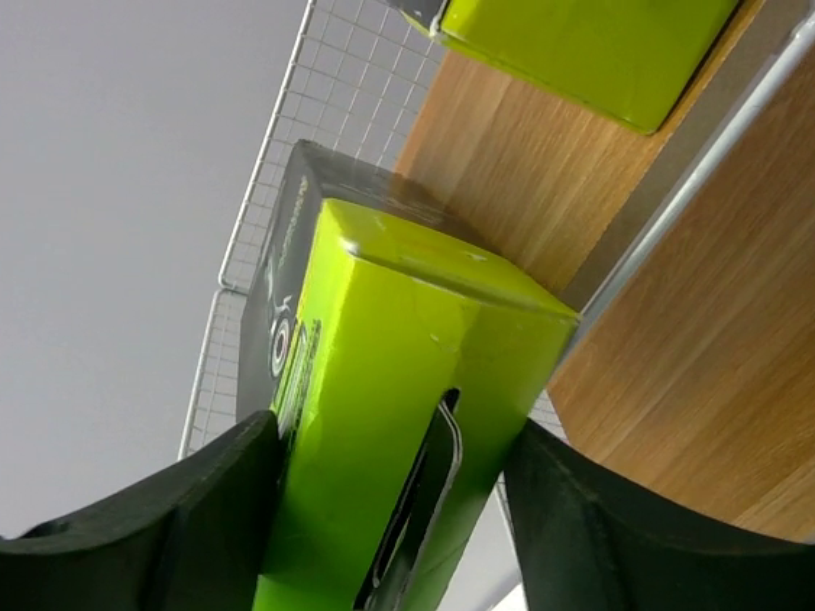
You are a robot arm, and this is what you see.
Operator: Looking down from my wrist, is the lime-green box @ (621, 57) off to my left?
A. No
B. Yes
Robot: A.
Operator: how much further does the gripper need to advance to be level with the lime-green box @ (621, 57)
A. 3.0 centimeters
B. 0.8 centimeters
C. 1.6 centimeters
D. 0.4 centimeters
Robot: A.
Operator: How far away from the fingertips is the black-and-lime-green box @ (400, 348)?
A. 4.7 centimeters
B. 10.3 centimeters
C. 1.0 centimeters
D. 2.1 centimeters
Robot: A.
